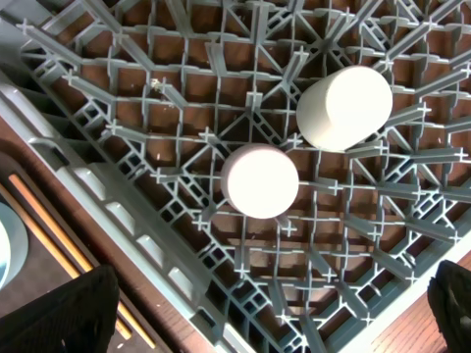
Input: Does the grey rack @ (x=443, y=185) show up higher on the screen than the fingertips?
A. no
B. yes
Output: B. yes
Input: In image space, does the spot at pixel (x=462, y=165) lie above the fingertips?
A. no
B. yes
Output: B. yes
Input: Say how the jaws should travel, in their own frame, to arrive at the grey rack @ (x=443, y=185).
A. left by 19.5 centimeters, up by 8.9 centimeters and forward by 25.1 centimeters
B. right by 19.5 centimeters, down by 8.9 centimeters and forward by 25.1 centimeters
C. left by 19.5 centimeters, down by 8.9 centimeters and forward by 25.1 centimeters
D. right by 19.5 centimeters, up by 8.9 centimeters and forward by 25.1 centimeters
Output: B. right by 19.5 centimeters, down by 8.9 centimeters and forward by 25.1 centimeters
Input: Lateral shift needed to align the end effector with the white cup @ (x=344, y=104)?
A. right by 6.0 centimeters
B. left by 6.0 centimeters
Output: A. right by 6.0 centimeters
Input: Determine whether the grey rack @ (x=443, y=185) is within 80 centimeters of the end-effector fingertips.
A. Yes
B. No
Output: A. Yes
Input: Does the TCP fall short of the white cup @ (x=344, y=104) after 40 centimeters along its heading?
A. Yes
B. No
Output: B. No
